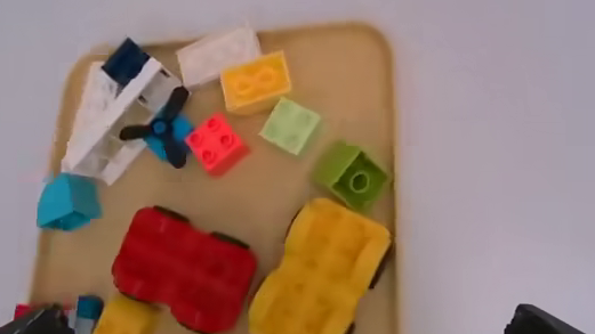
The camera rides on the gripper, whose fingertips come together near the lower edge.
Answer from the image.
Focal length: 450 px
The hand-frame displacement from the fingertips to the tan tray at (348, 60) is 1.8 inches right, 0.0 inches up and 9.9 inches forward.
